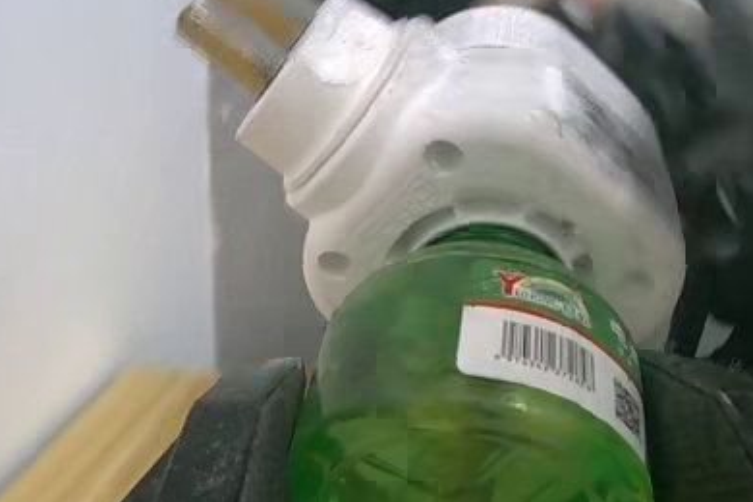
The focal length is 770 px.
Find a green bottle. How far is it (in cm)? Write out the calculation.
Position in the image: (470, 470)
Edge pixels: (296, 436), (640, 403)
Size in the image = sqrt((640 - 296)^2 + (436 - 403)^2) = 346 px
Real size ≈ 3.8 cm
Distance from the camera = focal length * real size / size in the image = 770 * 3.8 / 346 = 8.5 cm
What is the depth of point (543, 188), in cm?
10.7
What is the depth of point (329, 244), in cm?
11.5
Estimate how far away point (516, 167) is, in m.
0.105
